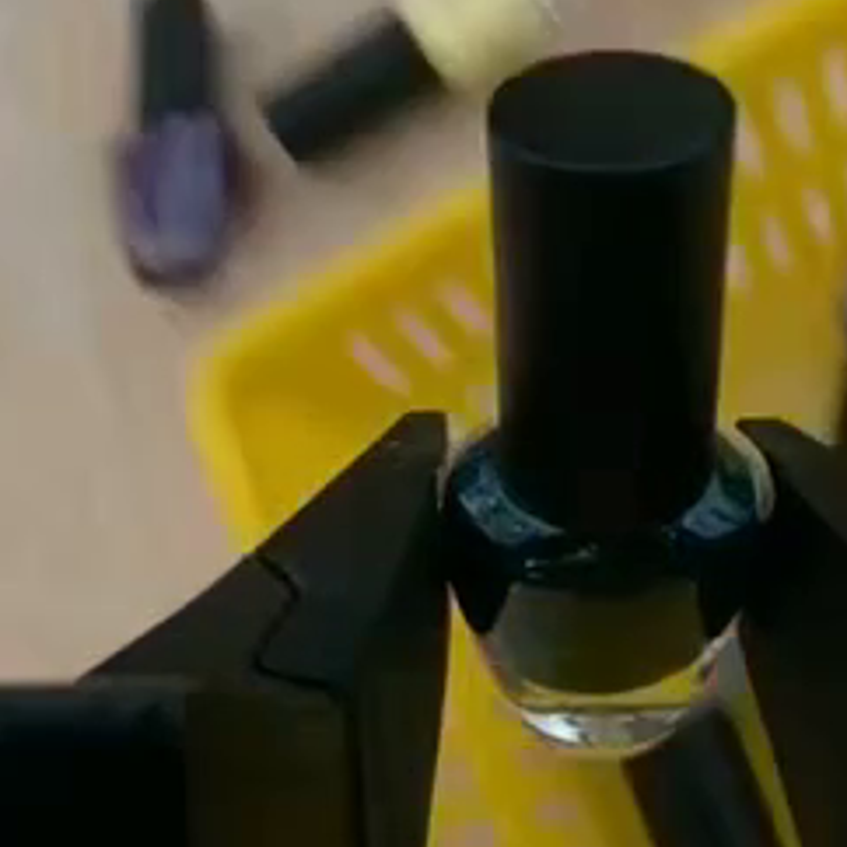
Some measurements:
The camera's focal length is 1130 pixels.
Before I go further, how long is the black cap at 610,120 in mm? A rough figure will do.
Answer:
34 millimeters
Work out how far the black cap at 610,120 is from the dark-capped nail polish bottle at 600,491. (in mm) A rough figure will do.
Answer:
26 millimeters
What's the actual width across the black cap at 610,120 in mm? A rough figure will do.
Answer:
15 millimeters
